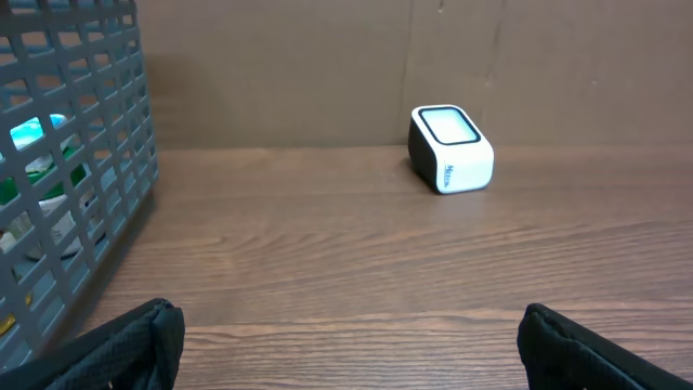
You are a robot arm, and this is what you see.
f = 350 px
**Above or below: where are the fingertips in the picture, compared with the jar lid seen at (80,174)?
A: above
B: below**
B

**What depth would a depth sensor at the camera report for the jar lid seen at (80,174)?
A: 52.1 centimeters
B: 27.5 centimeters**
B

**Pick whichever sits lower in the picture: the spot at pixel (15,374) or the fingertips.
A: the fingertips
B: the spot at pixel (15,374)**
B

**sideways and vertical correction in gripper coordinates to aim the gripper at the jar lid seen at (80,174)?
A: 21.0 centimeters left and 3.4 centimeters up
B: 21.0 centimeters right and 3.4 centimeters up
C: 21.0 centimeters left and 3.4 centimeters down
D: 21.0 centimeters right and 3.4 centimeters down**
C

